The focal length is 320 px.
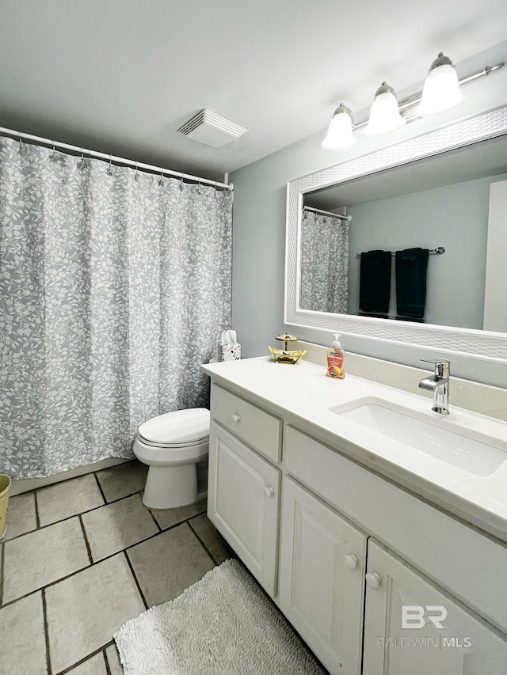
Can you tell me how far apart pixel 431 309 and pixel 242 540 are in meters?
1.23

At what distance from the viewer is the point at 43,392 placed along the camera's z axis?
186 centimetres

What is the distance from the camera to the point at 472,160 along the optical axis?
3.78 ft

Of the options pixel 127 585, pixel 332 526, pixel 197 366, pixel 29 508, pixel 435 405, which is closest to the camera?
pixel 332 526

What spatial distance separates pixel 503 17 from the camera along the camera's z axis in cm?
99

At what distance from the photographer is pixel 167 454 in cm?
173

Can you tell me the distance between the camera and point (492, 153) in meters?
1.11

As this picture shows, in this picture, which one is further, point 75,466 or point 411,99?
point 75,466

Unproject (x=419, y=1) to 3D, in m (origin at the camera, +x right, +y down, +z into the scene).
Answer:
(0.49, -1.00, 0.95)

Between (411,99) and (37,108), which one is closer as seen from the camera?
(411,99)

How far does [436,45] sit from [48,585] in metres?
2.57

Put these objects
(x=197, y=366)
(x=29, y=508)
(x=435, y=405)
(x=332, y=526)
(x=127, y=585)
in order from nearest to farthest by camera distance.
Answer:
(x=332, y=526) < (x=435, y=405) < (x=127, y=585) < (x=29, y=508) < (x=197, y=366)

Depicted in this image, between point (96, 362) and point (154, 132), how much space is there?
4.56 feet

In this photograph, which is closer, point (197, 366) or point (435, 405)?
point (435, 405)

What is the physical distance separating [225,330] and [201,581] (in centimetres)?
156

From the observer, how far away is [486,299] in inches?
44.6

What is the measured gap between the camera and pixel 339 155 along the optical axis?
1.58m

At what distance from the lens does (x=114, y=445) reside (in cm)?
212

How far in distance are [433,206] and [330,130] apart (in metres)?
0.55

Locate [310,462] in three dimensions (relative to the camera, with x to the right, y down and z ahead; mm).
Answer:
(179, 395, 1008)

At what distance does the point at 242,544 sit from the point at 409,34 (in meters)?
1.99

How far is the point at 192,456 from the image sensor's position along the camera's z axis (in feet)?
5.81

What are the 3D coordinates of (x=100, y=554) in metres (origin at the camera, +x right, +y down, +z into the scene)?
(-0.73, 1.03, 1.52)
